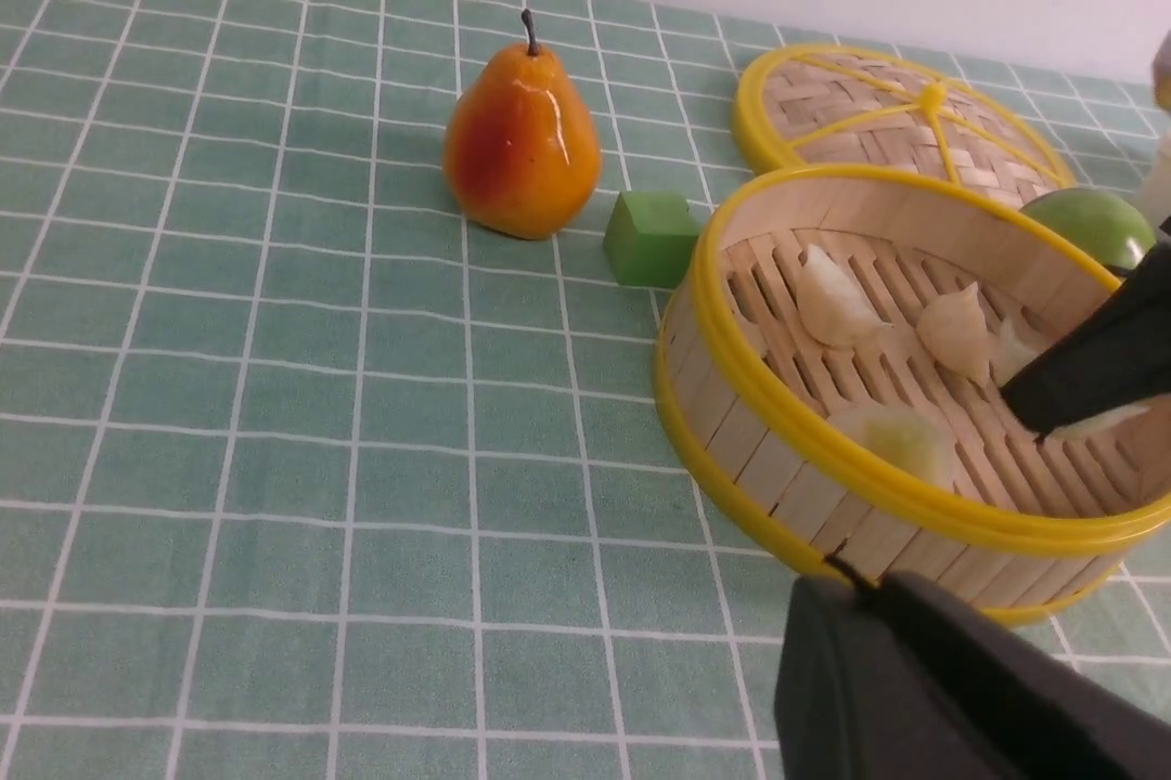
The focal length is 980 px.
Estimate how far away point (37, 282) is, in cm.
42.3
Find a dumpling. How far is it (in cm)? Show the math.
Pixel: (840, 321)
Edges: (802, 266), (858, 342)
Size in pixels = √((858 - 802)² + (342 - 266)²) = 94 px
Real size ≈ 4.3 cm
Distance from the camera = focal length × real size / size in pixels = 980 × 4.3 / 94 = 44.8 cm
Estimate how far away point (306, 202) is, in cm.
49.2
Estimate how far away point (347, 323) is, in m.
0.438
